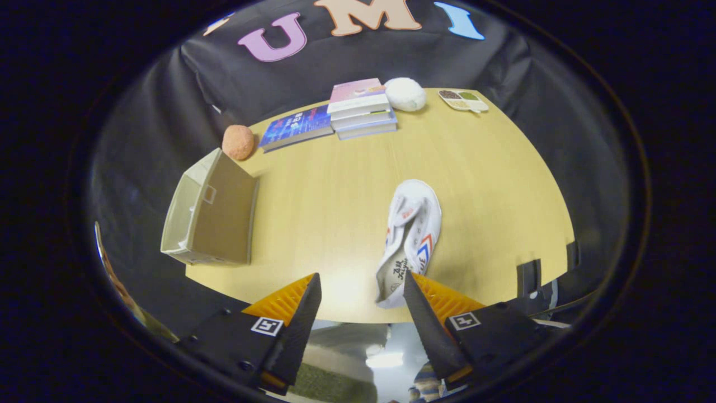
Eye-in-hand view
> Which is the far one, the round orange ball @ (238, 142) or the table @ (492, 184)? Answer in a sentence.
The round orange ball, it's more distant.
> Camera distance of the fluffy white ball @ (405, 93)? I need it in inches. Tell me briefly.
Around 15.8 inches.
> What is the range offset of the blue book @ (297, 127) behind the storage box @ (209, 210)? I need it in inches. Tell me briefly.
Roughly 8.7 inches farther from the camera.
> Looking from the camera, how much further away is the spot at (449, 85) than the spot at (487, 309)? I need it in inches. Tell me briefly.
Roughly 19.0 inches.
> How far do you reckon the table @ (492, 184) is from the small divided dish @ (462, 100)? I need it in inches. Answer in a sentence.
I get 15.2 inches.
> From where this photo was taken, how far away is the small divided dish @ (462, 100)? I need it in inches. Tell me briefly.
Roughly 17.8 inches from the viewpoint.
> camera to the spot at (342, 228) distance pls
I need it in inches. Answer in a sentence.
The depth is 14.2 inches.
